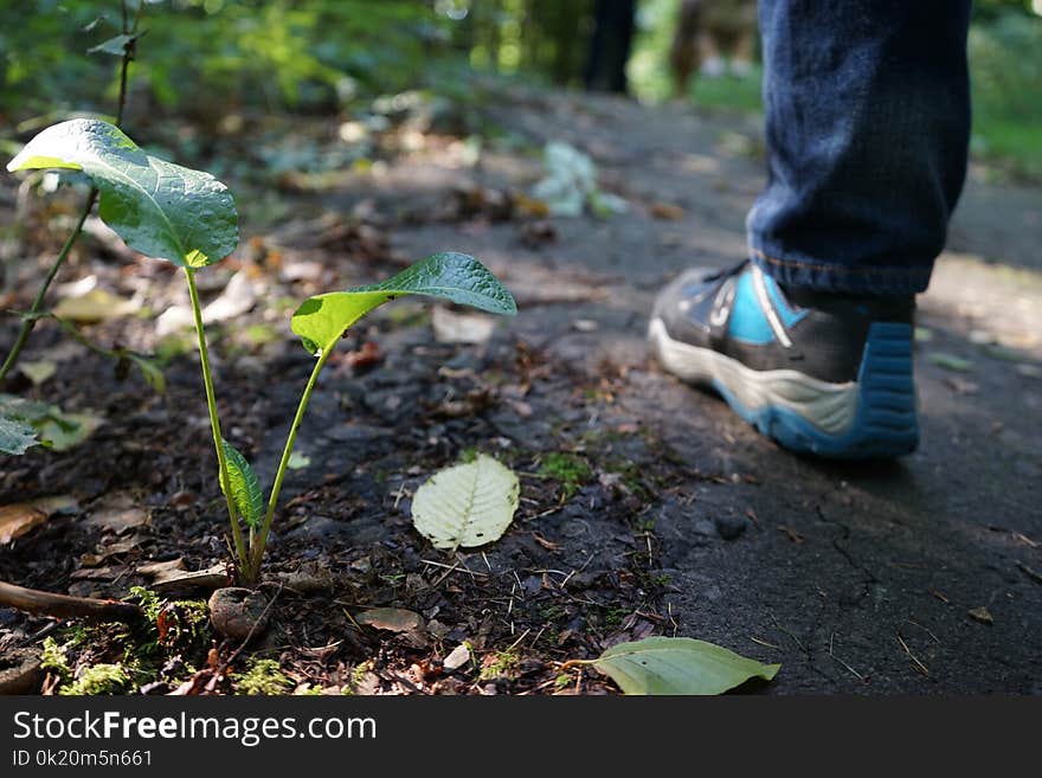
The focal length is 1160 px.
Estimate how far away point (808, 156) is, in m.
0.860
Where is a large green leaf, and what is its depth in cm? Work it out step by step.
Position in the image: (142, 192)
Edge pixels: (40, 133), (235, 246)
Size in the image = √((235 - 40)² + (246 - 133)²) = 225 px
Actual size ≈ 12.4 cm
Depth = focal length × actual size / size in the image = 1160 × 12.4 / 225 = 63.9 cm
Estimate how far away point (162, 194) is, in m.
0.644
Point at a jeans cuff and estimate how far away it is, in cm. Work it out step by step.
Position in the image: (840, 274)
Edge pixels: (750, 257), (927, 283)
Size in the image = √((927 - 750)² + (283 - 257)²) = 179 px
Actual size ≈ 13.4 cm
Depth = focal length × actual size / size in the image = 1160 × 13.4 / 179 = 86.8 cm
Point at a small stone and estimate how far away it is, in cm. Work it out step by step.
Position in the image: (238, 612)
Edge pixels: (208, 604), (267, 621)
Size in the image = √((267 - 208)² + (621 - 604)²) = 61 px
Actual size ≈ 3.5 cm
Depth = focal length × actual size / size in the image = 1160 × 3.5 / 61 = 66.6 cm
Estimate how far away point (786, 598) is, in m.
0.744
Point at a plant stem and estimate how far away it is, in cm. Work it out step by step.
Position in the image: (216, 424)
Edge pixels: (187, 268), (246, 576)
Size in the image = √((246 - 187)² + (576 - 268)²) = 314 px
Actual size ≈ 18.6 cm
Depth = focal length × actual size / size in the image = 1160 × 18.6 / 314 = 68.7 cm
